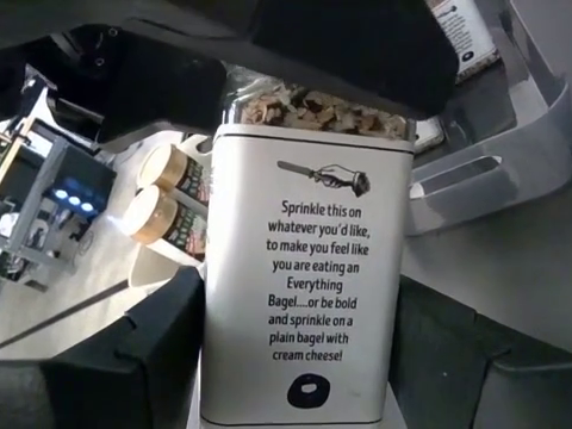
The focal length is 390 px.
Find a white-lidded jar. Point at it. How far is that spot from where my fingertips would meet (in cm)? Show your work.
Where the fingertips would meet: at (284, 285), depth: about 11.0 cm
White-lidded jar: at (162, 222), depth: about 37.9 cm
Ahead = object depth - fingertip depth = 37.9 - 11.0 = 26.9 cm
Right of the fingertips: about -9.5 cm
Down from the fingertips: about -1.5 cm
Total distance = sqrt(ahead^2 + right^2 + down^2) = sqrt(26.9^2 + (-9.5)^2 + (-1.5)^2) = 28.6 cm
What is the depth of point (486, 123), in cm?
29.7
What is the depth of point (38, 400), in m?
0.035
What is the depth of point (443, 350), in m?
0.070
